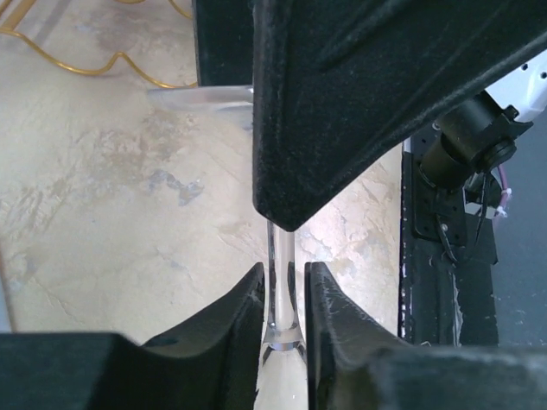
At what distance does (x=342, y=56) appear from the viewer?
0.209 feet

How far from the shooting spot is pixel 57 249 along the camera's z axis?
360 mm

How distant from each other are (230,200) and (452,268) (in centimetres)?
26.6

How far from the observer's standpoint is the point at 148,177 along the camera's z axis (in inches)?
16.27

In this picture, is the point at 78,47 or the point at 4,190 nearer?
the point at 4,190

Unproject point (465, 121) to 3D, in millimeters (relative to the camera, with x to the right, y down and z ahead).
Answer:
(196, -86, 360)

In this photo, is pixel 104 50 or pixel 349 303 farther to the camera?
pixel 104 50

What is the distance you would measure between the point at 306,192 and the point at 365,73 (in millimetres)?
26

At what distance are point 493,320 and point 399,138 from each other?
15.99 inches

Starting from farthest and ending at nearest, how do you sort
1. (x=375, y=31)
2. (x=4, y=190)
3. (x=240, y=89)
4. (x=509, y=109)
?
(x=4, y=190)
(x=509, y=109)
(x=240, y=89)
(x=375, y=31)

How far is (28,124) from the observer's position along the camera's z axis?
0.421 metres

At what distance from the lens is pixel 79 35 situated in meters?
0.498

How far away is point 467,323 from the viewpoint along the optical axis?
379 mm

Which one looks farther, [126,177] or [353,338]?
[126,177]

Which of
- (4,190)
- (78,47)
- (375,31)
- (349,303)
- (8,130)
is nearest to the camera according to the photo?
(375,31)

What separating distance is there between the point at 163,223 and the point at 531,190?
19.41 inches

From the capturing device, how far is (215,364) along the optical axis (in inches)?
2.73

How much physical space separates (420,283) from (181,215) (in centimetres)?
26.9

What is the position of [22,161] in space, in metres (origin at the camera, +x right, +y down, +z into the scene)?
(-0.250, -0.043, 0.398)

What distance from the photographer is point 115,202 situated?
39.3cm

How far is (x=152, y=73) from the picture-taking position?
1.599 ft

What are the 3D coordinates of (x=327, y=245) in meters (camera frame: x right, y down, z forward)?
(0.060, 0.045, 0.408)

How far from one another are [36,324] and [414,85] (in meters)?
0.362
